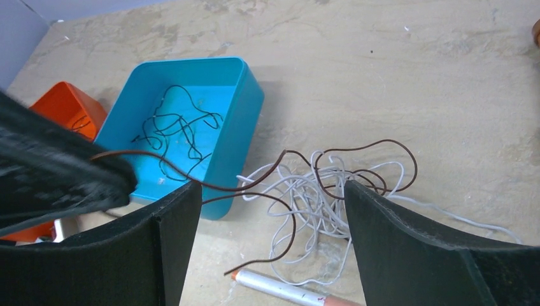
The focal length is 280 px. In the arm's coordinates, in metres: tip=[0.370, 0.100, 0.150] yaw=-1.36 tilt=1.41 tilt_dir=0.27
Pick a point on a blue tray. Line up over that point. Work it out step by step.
Blue tray: at (214, 82)
Where the gripper would land: (322, 239)
Offset right in the picture ≈ -0.130 m
Offset up in the picture ≈ 0.220 m
Picture right, in the arm's axes = (cos(yaw), sin(yaw)) = (cos(-1.36), sin(-1.36)) = (0.209, -0.978)
Picture up, in the arm's axes = (-sin(yaw), cos(yaw)) = (0.978, 0.209)
Move = offset right × picture right + offset up × picture up = -0.130 × (0.209, -0.978) + 0.220 × (0.978, 0.209) = (0.188, 0.173) m
New position = tip + move = (0.370, 0.100) + (0.188, 0.173) = (0.558, 0.273) m
Length of the move = √(0.188² + 0.173²) = 0.255 m
Lined up already (within 0.02 m)? 0.255 ≥ 0.02, so no
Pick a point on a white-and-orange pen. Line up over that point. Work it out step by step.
White-and-orange pen: at (257, 282)
Where the gripper would land: (322, 239)
Offset right in the picture ≈ -0.063 m
Offset up in the picture ≈ -0.038 m
Picture right, in the arm's axes = (cos(yaw), sin(yaw)) = (cos(-1.36), sin(-1.36)) = (0.209, -0.978)
Picture up, in the arm's axes = (-sin(yaw), cos(yaw)) = (0.978, 0.209)
Move = offset right × picture right + offset up × picture up = -0.063 × (0.209, -0.978) + (-0.038) × (0.978, 0.209) = (-0.050, 0.054) m
New position = tip + move = (0.370, 0.100) + (-0.050, 0.054) = (0.320, 0.154) m
Length of the move = √((-0.050)² + 0.054²) = 0.074 m
Lined up already (within 0.02 m)? 0.074 ≥ 0.02, so no
